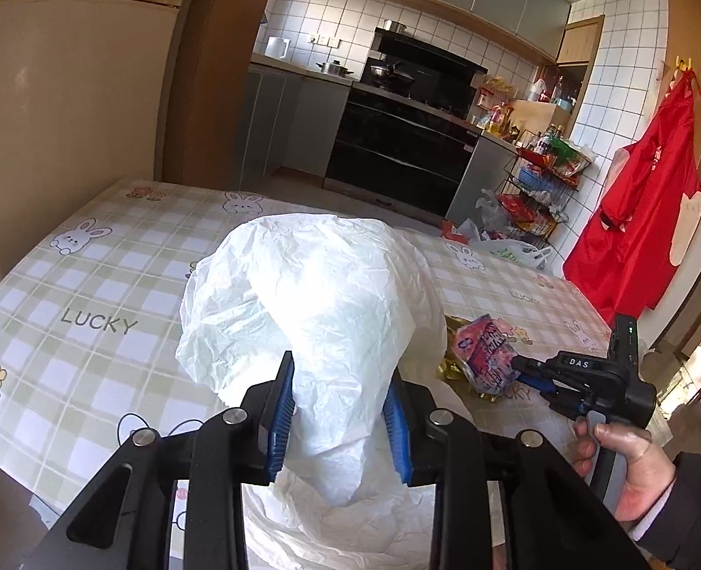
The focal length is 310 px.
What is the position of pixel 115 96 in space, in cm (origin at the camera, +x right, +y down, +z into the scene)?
(-43.8, -35.5, 36.8)

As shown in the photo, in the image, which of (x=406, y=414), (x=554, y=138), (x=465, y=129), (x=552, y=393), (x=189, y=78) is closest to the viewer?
(x=406, y=414)

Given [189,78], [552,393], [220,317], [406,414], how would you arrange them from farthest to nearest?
[189,78]
[552,393]
[220,317]
[406,414]

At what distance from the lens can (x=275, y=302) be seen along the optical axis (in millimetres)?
114

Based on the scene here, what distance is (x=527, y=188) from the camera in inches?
55.19

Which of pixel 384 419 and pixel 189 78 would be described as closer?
pixel 384 419

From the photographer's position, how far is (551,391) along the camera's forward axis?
0.29 m

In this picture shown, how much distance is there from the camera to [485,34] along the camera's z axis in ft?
5.56

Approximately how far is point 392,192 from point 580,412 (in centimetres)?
202.2

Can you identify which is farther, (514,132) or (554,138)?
(514,132)

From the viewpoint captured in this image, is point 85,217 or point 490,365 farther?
point 85,217

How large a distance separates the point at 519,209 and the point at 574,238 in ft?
1.19

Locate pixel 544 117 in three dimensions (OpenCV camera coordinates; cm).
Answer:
(127.4, -107.1, 149.0)

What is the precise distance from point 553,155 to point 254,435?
5.895 ft

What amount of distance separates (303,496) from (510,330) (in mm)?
437

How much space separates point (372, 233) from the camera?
0.13m

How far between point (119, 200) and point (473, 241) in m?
1.54

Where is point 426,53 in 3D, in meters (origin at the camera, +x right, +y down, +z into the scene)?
(0.611, -1.775, 1.838)

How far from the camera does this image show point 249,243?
0.13 m

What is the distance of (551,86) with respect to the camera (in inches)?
60.54

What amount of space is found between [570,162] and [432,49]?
1.38 meters

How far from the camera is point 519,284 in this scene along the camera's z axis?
609 millimetres

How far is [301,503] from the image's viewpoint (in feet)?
0.37
